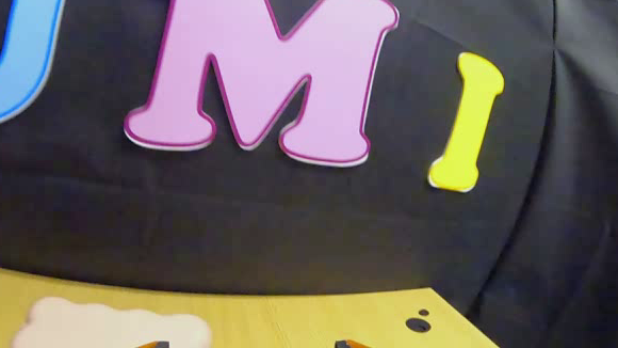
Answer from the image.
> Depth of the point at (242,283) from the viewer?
506mm, roughly.
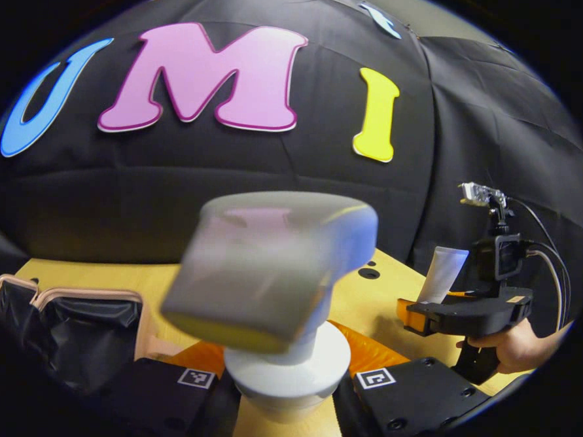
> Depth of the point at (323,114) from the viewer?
403mm, roughly.
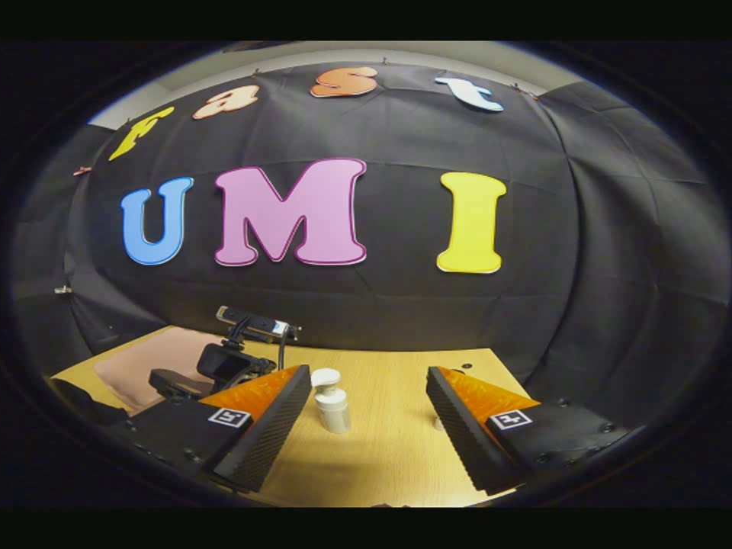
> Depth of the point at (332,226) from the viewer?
469mm, roughly.
